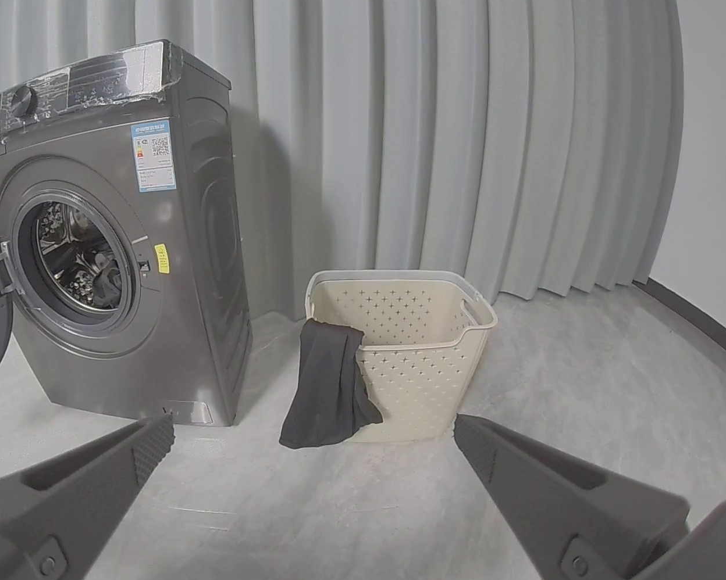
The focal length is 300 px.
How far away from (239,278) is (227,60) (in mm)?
711

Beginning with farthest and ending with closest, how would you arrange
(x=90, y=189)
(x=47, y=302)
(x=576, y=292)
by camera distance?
(x=576, y=292) > (x=47, y=302) > (x=90, y=189)

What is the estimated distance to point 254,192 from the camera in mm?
978

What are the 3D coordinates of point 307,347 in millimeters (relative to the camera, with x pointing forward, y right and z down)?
(531, -97, 103)

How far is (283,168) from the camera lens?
946mm

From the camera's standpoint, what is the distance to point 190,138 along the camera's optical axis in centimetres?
42.5

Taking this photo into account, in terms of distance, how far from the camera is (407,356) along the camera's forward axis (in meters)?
0.58

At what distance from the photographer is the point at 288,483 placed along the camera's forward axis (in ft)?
1.95

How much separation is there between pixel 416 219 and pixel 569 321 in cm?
85.4

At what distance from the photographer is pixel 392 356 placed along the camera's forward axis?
57.1 cm

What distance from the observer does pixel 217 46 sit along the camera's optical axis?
70.5 cm

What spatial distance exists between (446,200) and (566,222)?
643mm

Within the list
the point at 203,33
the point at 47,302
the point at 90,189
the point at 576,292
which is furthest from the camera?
the point at 576,292

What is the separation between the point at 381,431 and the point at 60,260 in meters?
0.99

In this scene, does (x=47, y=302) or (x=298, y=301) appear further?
(x=298, y=301)

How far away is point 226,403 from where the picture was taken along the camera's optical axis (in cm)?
65.7

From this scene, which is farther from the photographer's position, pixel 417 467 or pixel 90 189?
pixel 417 467

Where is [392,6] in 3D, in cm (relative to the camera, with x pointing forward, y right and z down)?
(77.2, 14.1, -94.1)

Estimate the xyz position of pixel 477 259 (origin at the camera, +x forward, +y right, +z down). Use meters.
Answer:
(1.226, 0.473, -0.120)

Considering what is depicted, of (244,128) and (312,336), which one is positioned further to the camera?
(244,128)

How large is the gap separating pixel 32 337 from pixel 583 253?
214.9cm

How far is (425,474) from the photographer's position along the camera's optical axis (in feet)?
2.12

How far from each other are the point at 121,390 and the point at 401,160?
110.2 centimetres
